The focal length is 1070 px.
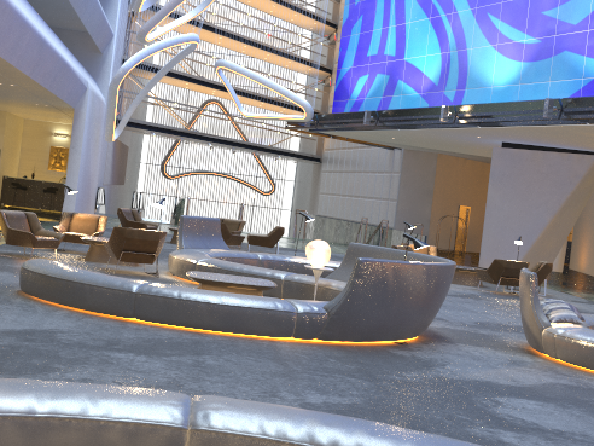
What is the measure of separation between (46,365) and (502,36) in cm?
2584

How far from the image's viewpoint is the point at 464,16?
34.1 m

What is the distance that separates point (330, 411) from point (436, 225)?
1598 inches

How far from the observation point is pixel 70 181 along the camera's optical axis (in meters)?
32.1

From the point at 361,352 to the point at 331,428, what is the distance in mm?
6072

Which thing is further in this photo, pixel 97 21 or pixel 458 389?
pixel 97 21

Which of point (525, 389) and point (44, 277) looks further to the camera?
point (44, 277)

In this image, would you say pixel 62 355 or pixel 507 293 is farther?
pixel 507 293

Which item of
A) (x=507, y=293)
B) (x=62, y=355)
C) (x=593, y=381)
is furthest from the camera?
(x=507, y=293)

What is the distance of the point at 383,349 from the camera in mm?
11944

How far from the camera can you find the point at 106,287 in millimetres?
11607

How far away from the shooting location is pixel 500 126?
30339mm

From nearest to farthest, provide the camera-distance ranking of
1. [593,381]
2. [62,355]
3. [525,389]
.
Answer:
[62,355]
[525,389]
[593,381]

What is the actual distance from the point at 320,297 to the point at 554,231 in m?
20.4

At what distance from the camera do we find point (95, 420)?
17.4 ft

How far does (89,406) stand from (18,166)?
129 ft

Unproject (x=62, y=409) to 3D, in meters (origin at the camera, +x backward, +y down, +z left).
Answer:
(-5.29, 0.92, 1.17)

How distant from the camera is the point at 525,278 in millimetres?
13390

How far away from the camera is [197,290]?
1163 centimetres

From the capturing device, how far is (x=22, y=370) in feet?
26.5

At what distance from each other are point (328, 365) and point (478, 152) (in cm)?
3056

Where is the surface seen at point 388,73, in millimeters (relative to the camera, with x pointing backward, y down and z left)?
(-38461, -5366, -3250)

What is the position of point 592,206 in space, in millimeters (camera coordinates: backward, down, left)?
(-41549, -663, -11175)
